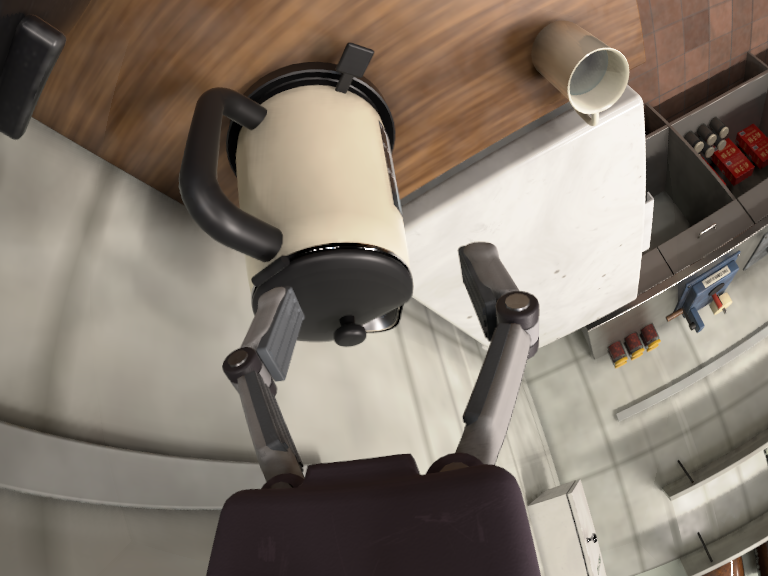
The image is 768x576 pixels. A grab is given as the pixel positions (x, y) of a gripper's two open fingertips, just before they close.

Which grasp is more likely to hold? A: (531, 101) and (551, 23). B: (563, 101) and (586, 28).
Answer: B

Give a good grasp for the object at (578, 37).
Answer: [[543, 84], [589, 25]]

